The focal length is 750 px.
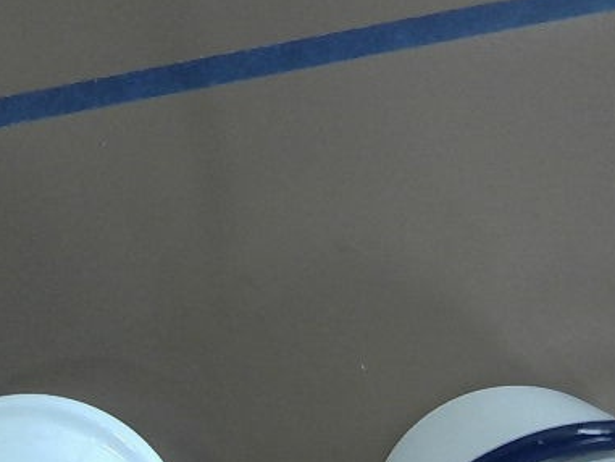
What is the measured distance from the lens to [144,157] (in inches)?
10.10

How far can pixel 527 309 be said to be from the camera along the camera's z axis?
0.810 ft

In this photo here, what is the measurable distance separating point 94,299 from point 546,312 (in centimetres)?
15.2

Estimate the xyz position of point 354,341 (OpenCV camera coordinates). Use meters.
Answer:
(0.016, 0.037, 0.249)

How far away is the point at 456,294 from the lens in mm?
248

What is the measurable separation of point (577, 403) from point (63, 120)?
0.636ft

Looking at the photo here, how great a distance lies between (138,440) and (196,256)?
0.208 feet

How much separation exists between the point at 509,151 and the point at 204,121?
10.2 centimetres

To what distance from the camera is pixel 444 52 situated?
253 mm

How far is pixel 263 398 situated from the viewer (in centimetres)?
25.0

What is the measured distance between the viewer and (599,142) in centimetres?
24.9

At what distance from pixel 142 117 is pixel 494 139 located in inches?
4.63

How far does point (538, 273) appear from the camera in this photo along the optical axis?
0.812 ft

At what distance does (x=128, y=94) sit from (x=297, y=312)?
9.2 centimetres

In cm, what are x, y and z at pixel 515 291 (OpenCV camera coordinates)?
(6.9, 2.0, 24.8)

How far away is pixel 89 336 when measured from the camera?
0.255 metres

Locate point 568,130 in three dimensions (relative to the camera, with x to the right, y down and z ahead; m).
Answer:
(0.087, -0.033, 0.250)

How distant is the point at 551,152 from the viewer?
0.819 feet
